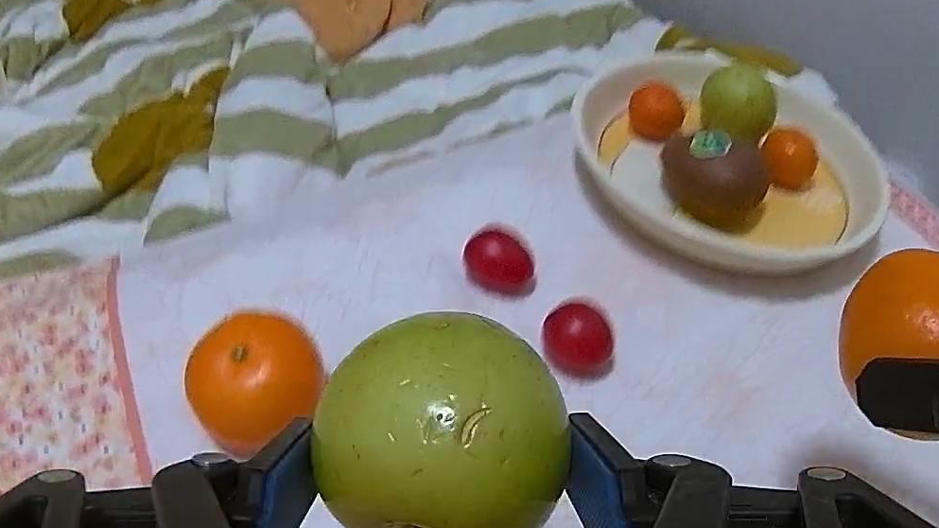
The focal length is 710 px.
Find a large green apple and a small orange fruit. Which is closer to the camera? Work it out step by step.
Large green apple: pixel (441, 430), depth ≈ 12.2 cm
Small orange fruit: pixel (256, 370), depth ≈ 26.6 cm
Comparison: 12.2 < 26.6
Closer: large green apple
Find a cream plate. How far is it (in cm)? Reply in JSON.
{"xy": [850, 156], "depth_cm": 40.2}
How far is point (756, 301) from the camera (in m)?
0.346
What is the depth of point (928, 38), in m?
0.708
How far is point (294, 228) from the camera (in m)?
0.384
